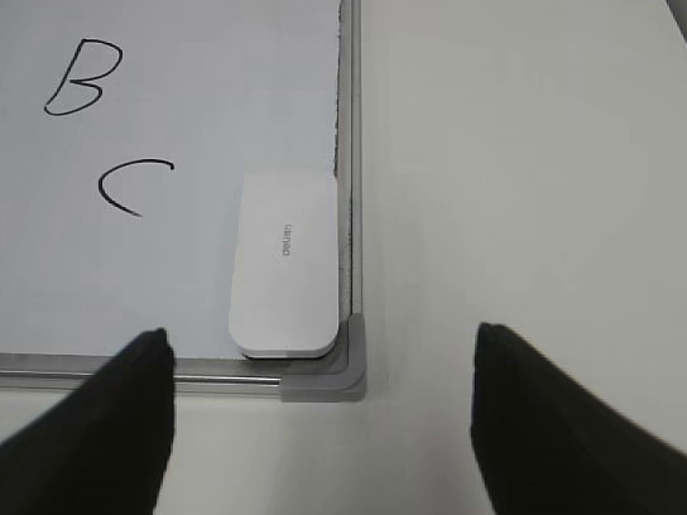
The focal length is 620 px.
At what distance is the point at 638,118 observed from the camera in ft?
1.591

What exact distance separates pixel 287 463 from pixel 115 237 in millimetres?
186

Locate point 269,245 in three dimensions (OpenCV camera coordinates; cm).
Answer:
(-4.5, -0.7, 37.2)

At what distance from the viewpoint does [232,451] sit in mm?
334

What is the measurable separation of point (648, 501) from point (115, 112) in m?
0.476

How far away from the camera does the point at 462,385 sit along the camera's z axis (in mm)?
357

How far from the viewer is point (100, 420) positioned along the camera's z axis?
0.084 m

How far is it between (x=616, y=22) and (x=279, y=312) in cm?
42.4

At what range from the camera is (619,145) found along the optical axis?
468 millimetres

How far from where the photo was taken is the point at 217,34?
53.1cm

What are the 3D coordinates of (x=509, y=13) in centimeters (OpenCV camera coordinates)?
(15.1, -22.2, 56.4)

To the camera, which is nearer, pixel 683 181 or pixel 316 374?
pixel 316 374

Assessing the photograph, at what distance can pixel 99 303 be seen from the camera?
0.377 meters

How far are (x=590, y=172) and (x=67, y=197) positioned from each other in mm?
370

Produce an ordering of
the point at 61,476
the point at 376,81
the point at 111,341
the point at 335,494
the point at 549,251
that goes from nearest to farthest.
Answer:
the point at 61,476
the point at 335,494
the point at 111,341
the point at 549,251
the point at 376,81

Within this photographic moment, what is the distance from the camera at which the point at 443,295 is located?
39.1 cm

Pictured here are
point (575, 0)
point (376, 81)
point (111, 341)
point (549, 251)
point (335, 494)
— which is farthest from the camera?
point (575, 0)

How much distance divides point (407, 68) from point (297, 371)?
0.292m

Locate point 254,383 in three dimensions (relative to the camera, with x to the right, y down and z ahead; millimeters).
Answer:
(-50, 70, 347)

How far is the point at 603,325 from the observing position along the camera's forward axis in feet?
1.247

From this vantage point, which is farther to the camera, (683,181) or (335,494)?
(683,181)

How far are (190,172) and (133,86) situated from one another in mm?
110

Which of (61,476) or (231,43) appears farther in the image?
(231,43)
